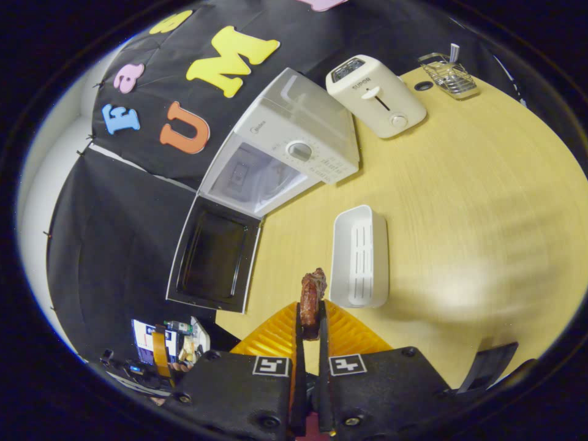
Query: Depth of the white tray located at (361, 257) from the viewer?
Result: 0.290 metres
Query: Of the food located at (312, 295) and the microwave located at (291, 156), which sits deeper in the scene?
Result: The microwave
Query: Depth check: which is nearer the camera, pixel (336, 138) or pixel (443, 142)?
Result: Pixel (443, 142)
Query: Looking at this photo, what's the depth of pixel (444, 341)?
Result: 0.133 metres
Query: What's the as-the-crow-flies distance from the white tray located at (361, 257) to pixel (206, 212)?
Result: 0.477 metres
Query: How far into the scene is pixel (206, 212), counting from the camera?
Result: 0.567 metres
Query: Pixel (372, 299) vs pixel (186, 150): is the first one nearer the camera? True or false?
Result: True
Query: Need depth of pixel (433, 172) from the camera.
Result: 0.236 metres
